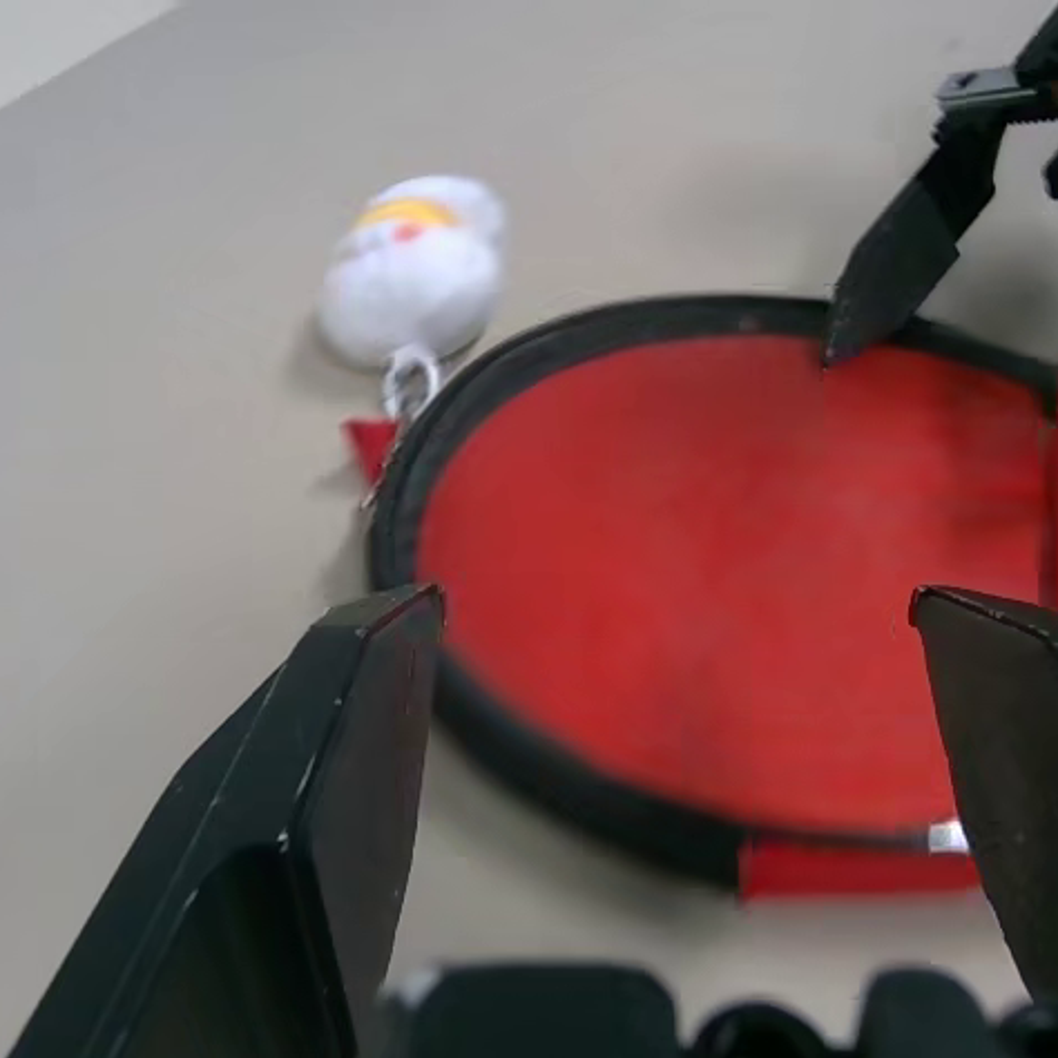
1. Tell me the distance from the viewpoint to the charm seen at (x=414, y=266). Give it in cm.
I'd say 25.1 centimeters.
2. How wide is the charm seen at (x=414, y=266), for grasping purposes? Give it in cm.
Approximately 5.2 centimeters.
